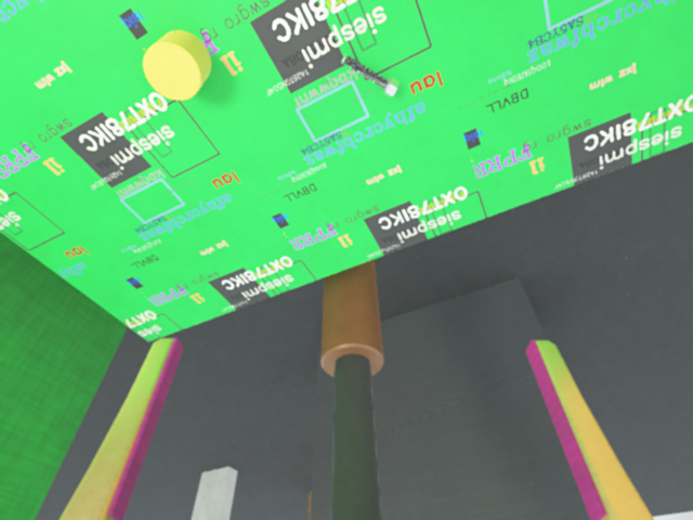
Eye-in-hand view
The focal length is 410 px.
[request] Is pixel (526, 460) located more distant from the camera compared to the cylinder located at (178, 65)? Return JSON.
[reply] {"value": true}
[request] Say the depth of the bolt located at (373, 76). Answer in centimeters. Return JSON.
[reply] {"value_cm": 33}
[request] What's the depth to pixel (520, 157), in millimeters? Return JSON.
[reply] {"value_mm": 393}
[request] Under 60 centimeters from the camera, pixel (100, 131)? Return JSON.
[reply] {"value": true}
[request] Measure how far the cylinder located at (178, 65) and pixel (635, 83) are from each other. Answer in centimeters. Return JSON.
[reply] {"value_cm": 37}
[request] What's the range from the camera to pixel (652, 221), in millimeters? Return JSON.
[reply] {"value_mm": 1351}
